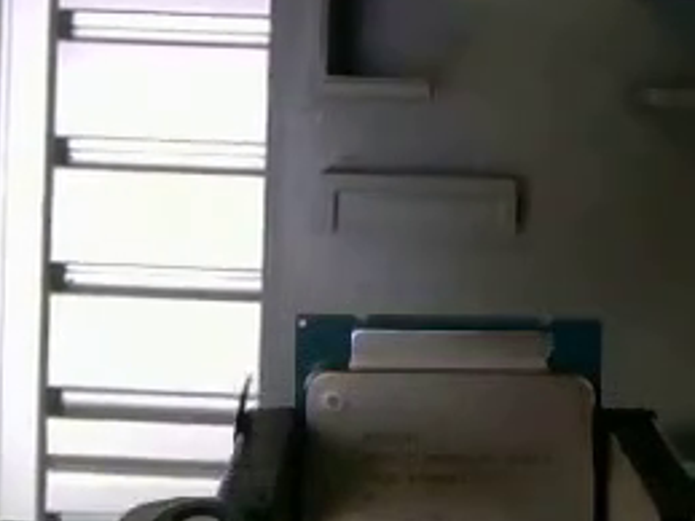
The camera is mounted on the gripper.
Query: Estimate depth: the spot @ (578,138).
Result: 31.8 cm
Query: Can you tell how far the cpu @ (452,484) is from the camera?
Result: 16.0 cm
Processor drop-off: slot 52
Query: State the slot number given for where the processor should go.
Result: Slot 52
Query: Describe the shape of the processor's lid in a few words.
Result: Rectangular with rounded corners
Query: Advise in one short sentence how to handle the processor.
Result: Hold it gently by its edges and avoid touching the contacts underneath.
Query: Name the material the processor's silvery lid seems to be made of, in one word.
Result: Metal
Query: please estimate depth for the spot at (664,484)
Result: 13.6 cm
